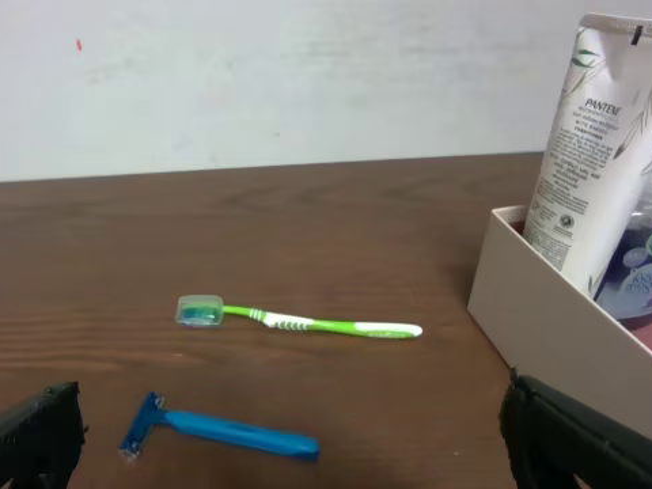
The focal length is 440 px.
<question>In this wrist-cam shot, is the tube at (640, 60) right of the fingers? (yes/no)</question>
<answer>yes</answer>
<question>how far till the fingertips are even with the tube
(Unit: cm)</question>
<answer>~15.8 cm</answer>
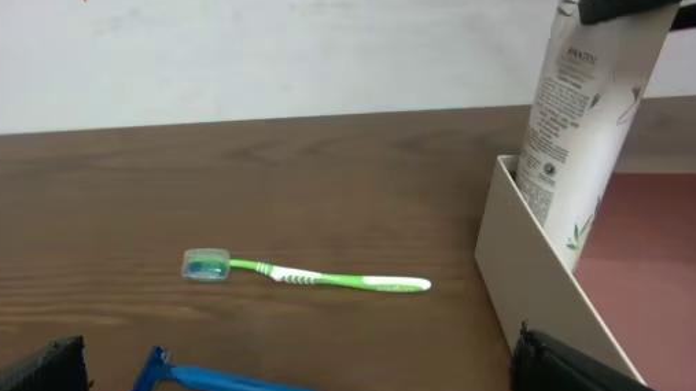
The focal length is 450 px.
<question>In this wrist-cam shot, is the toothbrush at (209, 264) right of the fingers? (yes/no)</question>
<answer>no</answer>
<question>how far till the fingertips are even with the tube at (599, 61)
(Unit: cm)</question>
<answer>~15.3 cm</answer>
